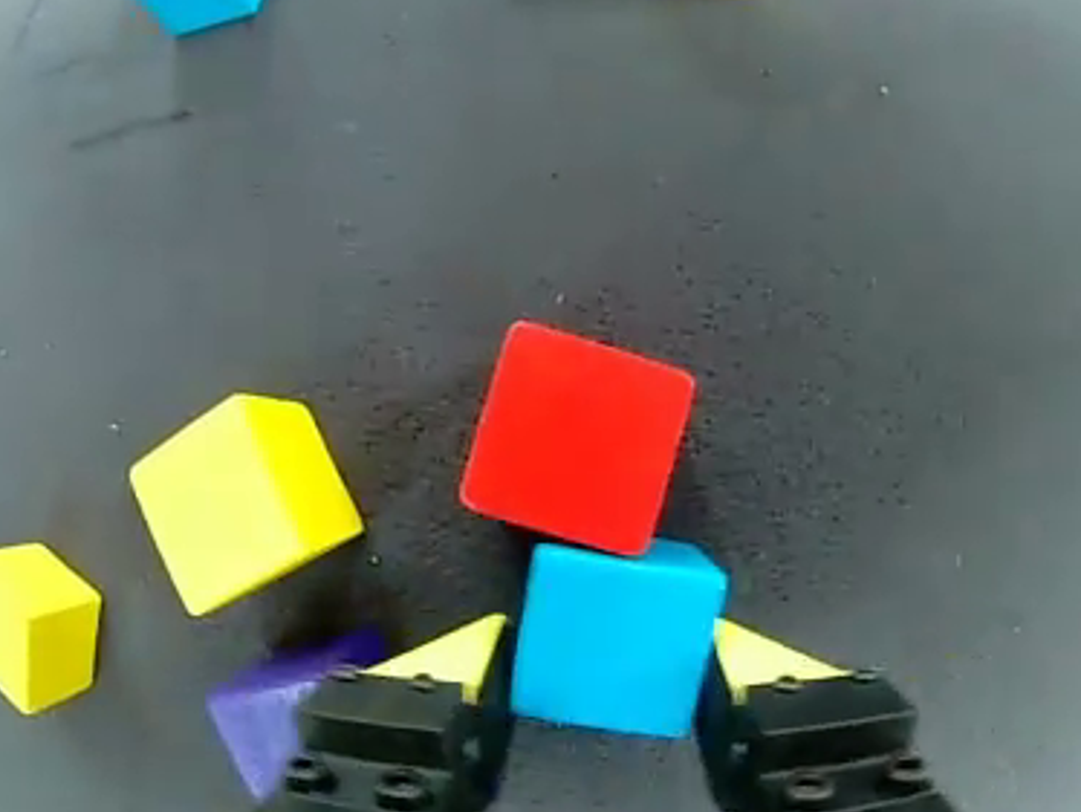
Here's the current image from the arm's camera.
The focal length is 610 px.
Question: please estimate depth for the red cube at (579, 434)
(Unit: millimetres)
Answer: 91

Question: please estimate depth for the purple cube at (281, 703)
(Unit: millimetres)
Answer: 85

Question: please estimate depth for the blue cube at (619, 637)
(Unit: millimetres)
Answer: 90

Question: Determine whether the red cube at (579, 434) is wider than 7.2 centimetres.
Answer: no

